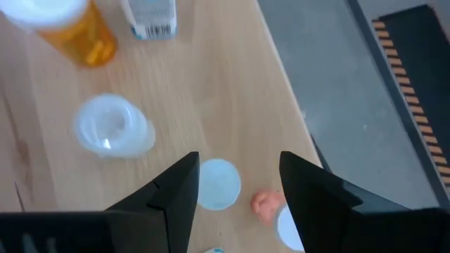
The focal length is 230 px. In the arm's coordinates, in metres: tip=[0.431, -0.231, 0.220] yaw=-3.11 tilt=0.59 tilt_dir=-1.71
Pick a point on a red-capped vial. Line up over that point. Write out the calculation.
Red-capped vial: at (264, 204)
Going straight down, the gripper lands at: (239, 167)
Error right in the picture ≈ 0.027 m
Error up in the picture ≈ -0.025 m
Picture right, in the arm's axes = (cos(yaw), sin(yaw)) = (cos(-3.11), sin(-3.11)) = (-1.000, -0.032)
Picture up, in the arm's axes = (-sin(yaw), cos(yaw)) = (0.032, -1.000)
Move = error right × picture right + error up × picture up = 0.027 × (-1.000, -0.032) + (-0.025) × (0.032, -1.000) = (-0.028, 0.024) m
Goal = tip + move = (0.431, -0.231) + (-0.028, 0.024) = (0.403, -0.207) m
Distance to move = √((-0.028)² + 0.024²) = 0.037 m
Lined up already (within 0.02 m)? 0.037 ≥ 0.02, so no
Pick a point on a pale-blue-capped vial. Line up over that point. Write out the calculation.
Pale-blue-capped vial: at (219, 184)
Going straight down, the gripper lands at: (239, 167)
Error right in the picture ≈ -0.011 m
Error up in the picture ≈ -0.010 m
Picture right, in the arm's axes = (cos(yaw), sin(yaw)) = (cos(-3.11), sin(-3.11)) = (-1.000, -0.032)
Picture up, in the arm's axes = (-sin(yaw), cos(yaw)) = (0.032, -1.000)
Move = error right × picture right + error up × picture up = -0.011 × (-1.000, -0.032) + (-0.010) × (0.032, -1.000) = (0.011, 0.010) m
Goal = tip + move = (0.431, -0.231) + (0.011, 0.010) = (0.442, -0.221) m
Distance to move = √(0.011² + 0.010²) = 0.015 m
Lined up already (within 0.02 m)? 0.015 < 0.02, so yes
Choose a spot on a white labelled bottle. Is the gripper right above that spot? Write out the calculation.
White labelled bottle: at (150, 17)
Going straight down, the gripper lands at: (239, 167)
Error right in the picture ≈ -0.060 m
Error up in the picture ≈ 0.109 m
Picture right, in the arm's axes = (cos(yaw), sin(yaw)) = (cos(-3.11), sin(-3.11)) = (-1.000, -0.032)
Picture up, in the arm's axes = (-sin(yaw), cos(yaw)) = (0.032, -1.000)
Move = error right × picture right + error up × picture up = -0.060 × (-1.000, -0.032) + 0.109 × (0.032, -1.000) = (0.063, -0.107) m
Goal = tip + move = (0.431, -0.231) + (0.063, -0.107) = (0.494, -0.338) m
Distance to move = √(0.063² + (-0.107)²) = 0.124 m
Lined up (within 0.02 m)? 0.124 ≥ 0.02, so no
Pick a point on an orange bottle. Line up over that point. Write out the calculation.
Orange bottle: at (84, 36)
Going straight down, the gripper lands at: (239, 167)
Error right in the picture ≈ -0.098 m
Error up in the picture ≈ 0.084 m
Picture right, in the arm's axes = (cos(yaw), sin(yaw)) = (cos(-3.11), sin(-3.11)) = (-1.000, -0.032)
Picture up, in the arm's axes = (-sin(yaw), cos(yaw)) = (0.032, -1.000)
Move = error right × picture right + error up × picture up = -0.098 × (-1.000, -0.032) + 0.084 × (0.032, -1.000) = (0.101, -0.081) m
Goal = tip + move = (0.431, -0.231) + (0.101, -0.081) = (0.532, -0.312) m
Distance to move = √(0.101² + (-0.081)²) = 0.129 m
Lined up already (within 0.02 m)? 0.129 ≥ 0.02, so no
